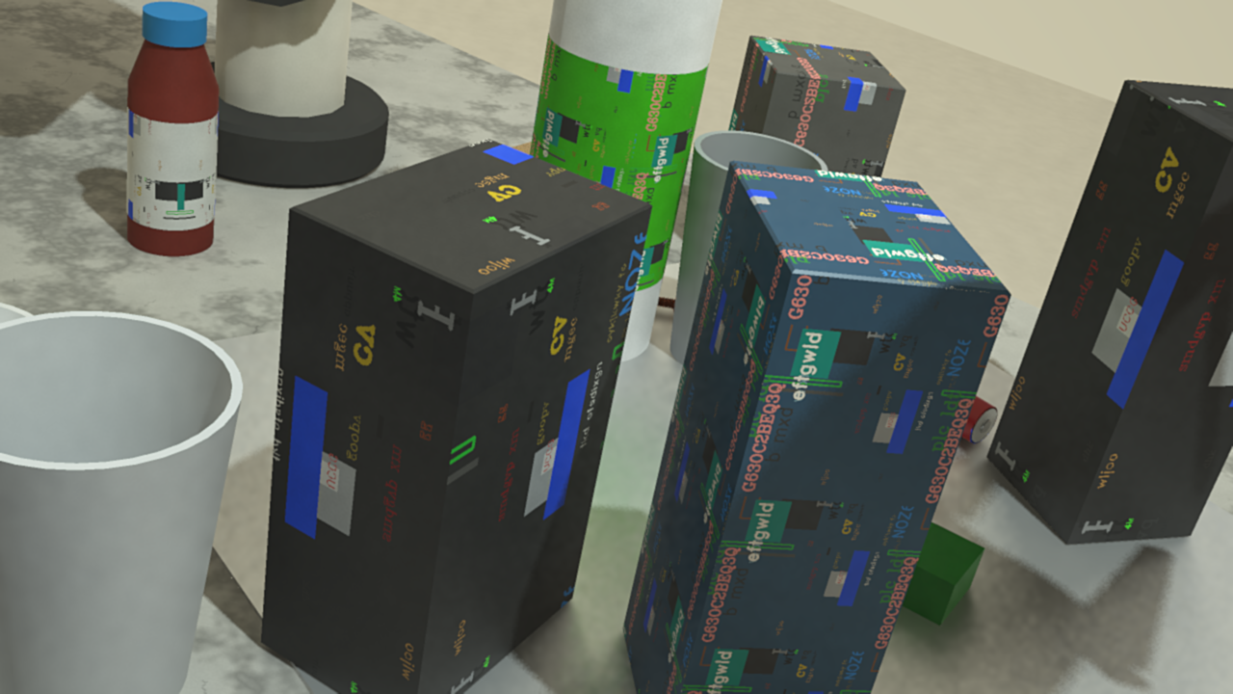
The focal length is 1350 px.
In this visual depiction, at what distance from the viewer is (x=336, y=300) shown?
38.6cm

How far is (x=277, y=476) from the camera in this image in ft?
1.40

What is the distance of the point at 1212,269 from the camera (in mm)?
542

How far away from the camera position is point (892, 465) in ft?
1.26

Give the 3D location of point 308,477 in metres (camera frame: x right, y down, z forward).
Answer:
(-0.095, 0.040, 0.418)

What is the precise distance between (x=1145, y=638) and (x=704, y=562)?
247mm

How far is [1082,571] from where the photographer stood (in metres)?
0.59

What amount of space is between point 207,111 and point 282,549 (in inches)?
12.17

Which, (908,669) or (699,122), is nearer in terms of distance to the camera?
(908,669)

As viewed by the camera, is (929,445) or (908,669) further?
(908,669)

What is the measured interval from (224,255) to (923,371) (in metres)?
0.45

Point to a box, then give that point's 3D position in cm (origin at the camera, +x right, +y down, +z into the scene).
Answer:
(441,413), at (-4.9, 1.9, 37.9)

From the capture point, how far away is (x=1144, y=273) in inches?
21.88

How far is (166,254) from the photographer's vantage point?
27.28 inches

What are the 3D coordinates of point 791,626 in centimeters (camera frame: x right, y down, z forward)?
(5.3, 8.4, 40.8)

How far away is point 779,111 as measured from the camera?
0.74 metres

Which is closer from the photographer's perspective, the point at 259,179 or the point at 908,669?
the point at 908,669

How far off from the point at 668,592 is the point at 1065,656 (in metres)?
0.19
